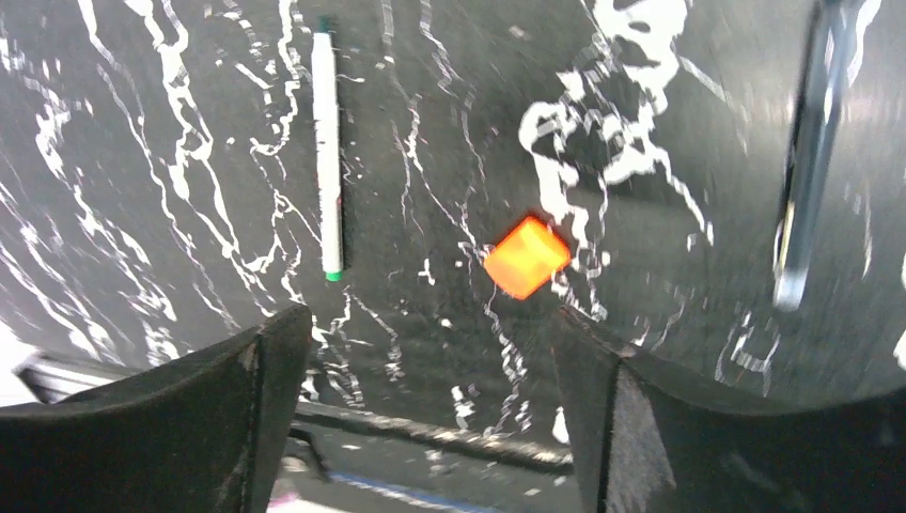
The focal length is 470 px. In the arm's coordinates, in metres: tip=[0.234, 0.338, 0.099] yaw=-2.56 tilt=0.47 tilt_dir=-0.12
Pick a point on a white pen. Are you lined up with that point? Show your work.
White pen: at (331, 151)
Spot straight below the gripper: (499, 208)
Gap right in the picture: about -0.080 m
Gap up in the picture: about 0.020 m
Picture right, in the arm's axes = (cos(yaw), sin(yaw)) = (cos(-2.56), sin(-2.56)) = (-0.836, -0.549)
Picture up, in the arm's axes = (-sin(yaw), cos(yaw)) = (0.549, -0.836)
Move = gap right * picture right + gap up * picture up = -0.080 * (-0.836, -0.549) + 0.020 * (0.549, -0.836) = (0.078, 0.027) m
Target = tip + move = (0.234, 0.338) + (0.078, 0.027) = (0.312, 0.365) m
Distance to move = sqrt(0.078^2 + 0.027^2) = 0.083 m
Lined up (within 0.02 m)? 0.083 >= 0.02, so no
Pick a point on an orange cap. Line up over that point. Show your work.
Orange cap: at (526, 257)
Spot straight below the gripper: (499, 208)
Gap right in the picture: about 0.017 m
Gap up in the picture: about -0.016 m
Picture right, in the arm's axes = (cos(yaw), sin(yaw)) = (cos(-2.56), sin(-2.56)) = (-0.836, -0.549)
Picture up, in the arm's axes = (-sin(yaw), cos(yaw)) = (0.549, -0.836)
Move = gap right * picture right + gap up * picture up = 0.017 * (-0.836, -0.549) + (-0.016) * (0.549, -0.836) = (-0.023, 0.004) m
Target = tip + move = (0.234, 0.338) + (-0.023, 0.004) = (0.211, 0.342) m
Distance to move = sqrt((-0.023)^2 + 0.004^2) = 0.023 m
Lined up before the move (within 0.02 m)? 0.023 >= 0.02, so no
